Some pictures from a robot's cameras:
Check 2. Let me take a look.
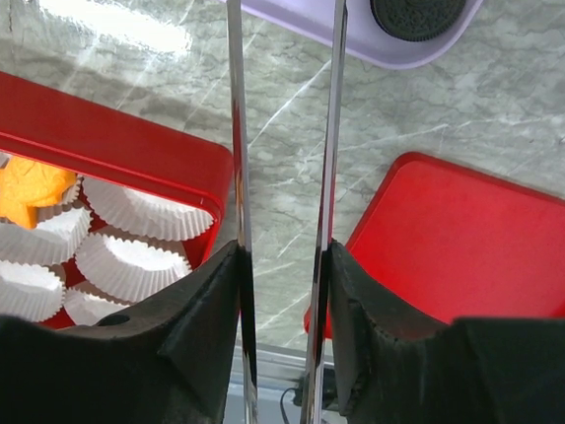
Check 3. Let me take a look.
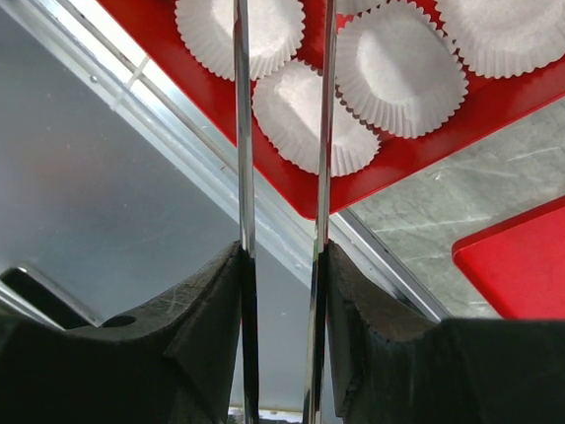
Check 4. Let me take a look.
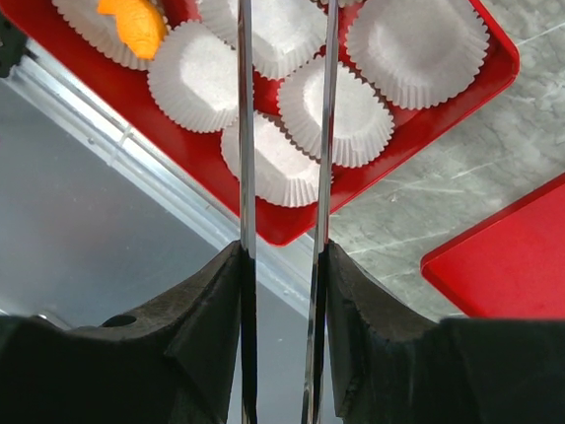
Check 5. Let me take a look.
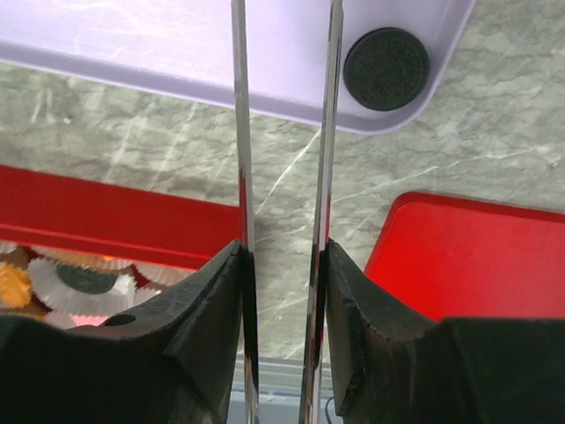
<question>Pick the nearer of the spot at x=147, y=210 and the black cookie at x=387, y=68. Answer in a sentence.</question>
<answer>The black cookie at x=387, y=68 sits closer.</answer>
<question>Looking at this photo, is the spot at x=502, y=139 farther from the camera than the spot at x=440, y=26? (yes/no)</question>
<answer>Yes.</answer>
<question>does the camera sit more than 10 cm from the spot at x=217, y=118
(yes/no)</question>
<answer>Yes.</answer>
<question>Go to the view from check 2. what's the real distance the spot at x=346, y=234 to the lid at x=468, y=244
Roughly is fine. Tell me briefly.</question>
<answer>About 10 cm, straight-line.</answer>
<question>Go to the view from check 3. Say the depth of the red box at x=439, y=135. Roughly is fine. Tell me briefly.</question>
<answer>Estimated at 23 cm.</answer>
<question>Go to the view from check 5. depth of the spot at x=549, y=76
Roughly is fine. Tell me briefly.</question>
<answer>22 cm from the camera.</answer>
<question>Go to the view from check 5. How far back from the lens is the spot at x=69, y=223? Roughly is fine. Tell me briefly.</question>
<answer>About 25 cm from the camera.</answer>
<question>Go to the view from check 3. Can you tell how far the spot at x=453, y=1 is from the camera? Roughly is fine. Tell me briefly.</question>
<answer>20 cm.</answer>
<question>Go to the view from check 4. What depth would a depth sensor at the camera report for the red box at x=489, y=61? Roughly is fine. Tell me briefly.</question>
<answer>Roughly 22 cm.</answer>
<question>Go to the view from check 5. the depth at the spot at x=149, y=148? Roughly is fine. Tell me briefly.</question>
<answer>Estimated at 26 cm.</answer>
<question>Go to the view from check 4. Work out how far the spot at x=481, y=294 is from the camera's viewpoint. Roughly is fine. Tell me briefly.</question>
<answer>Close to 34 cm.</answer>
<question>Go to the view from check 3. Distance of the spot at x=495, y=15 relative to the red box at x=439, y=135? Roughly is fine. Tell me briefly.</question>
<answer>Looks like 7 cm.</answer>
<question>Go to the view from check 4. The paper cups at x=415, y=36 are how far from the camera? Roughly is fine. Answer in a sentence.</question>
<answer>That's 24 cm.</answer>
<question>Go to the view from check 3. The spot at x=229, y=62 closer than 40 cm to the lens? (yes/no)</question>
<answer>Yes.</answer>
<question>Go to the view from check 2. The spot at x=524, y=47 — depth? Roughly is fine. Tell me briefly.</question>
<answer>21 cm or so.</answer>
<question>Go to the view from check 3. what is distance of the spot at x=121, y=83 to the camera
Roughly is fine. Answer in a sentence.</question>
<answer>That's 31 cm.</answer>
